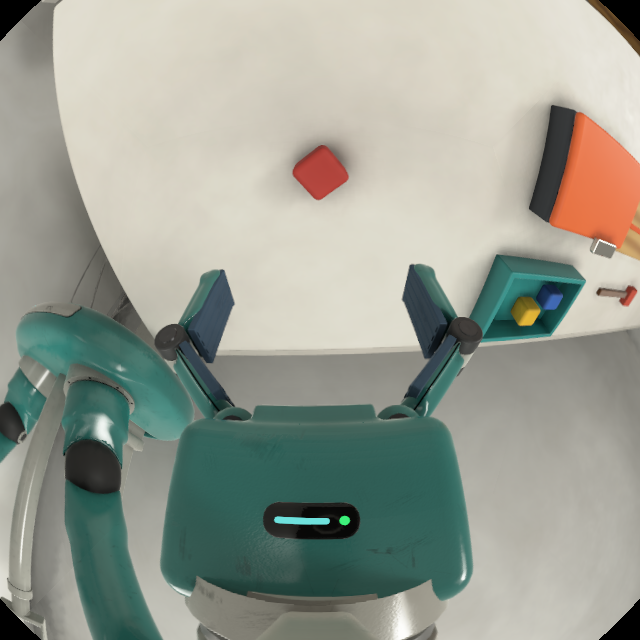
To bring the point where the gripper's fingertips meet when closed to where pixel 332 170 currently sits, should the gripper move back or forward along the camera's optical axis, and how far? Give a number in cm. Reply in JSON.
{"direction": "forward", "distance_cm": 6.2}

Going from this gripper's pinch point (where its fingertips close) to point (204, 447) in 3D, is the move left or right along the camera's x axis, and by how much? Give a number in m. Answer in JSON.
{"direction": "left", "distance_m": 0.025}

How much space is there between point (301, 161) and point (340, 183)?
0.04 meters

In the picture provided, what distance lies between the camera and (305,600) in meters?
0.03

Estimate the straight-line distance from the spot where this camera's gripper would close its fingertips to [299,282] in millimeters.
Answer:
199

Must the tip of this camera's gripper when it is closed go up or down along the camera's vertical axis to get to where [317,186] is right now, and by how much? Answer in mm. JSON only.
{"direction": "up", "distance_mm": 99}

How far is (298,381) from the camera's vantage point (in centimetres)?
84.8

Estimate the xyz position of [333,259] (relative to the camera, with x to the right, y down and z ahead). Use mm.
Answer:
(16, -74, 306)

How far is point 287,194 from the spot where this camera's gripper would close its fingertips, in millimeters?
161

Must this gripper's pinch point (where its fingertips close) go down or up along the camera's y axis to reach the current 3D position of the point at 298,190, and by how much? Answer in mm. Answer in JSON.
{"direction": "up", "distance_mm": 115}

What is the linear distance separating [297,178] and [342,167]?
41 millimetres

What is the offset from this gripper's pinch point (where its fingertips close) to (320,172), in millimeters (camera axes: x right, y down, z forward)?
(2, -109, 63)

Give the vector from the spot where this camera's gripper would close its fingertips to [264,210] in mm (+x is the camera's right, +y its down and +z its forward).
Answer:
(-59, -100, 123)

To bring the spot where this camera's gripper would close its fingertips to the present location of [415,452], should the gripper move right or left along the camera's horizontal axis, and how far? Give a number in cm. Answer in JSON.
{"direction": "right", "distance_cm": 2.3}

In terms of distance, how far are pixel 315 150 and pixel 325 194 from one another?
0.141ft

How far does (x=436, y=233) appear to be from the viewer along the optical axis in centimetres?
27.5

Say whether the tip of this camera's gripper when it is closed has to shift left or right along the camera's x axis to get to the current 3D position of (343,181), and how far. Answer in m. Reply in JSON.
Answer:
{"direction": "right", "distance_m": 0.023}

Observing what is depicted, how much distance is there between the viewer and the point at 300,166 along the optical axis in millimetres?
195

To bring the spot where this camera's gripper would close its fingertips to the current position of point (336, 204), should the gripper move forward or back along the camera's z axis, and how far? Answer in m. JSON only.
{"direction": "forward", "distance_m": 0.120}

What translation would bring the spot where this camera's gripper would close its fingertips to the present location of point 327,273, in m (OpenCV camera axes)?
(0.011, -0.039, 0.186)
